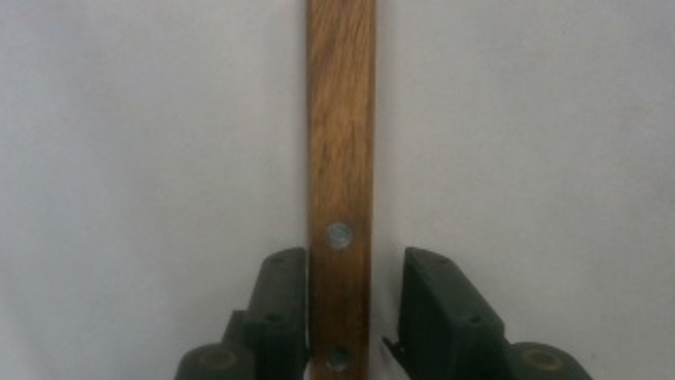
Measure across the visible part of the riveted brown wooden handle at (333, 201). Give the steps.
Actual size ~ 1.2 cm
Opposite edges: (309, 201), (372, 201)
Size in pixels = 372 - 309 = 63 px
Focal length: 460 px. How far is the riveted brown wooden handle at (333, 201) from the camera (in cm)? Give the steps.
Depth = focal length * actual size / size in pixels = 460 * 1.2 / 63 = 8.8 cm
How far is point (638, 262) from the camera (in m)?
0.108
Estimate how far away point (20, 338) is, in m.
0.121
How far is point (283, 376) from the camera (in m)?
0.072
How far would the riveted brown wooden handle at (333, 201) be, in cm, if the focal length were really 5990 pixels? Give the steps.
Depth = focal length * actual size / size in pixels = 5990 * 1.2 / 63 = 114.1 cm
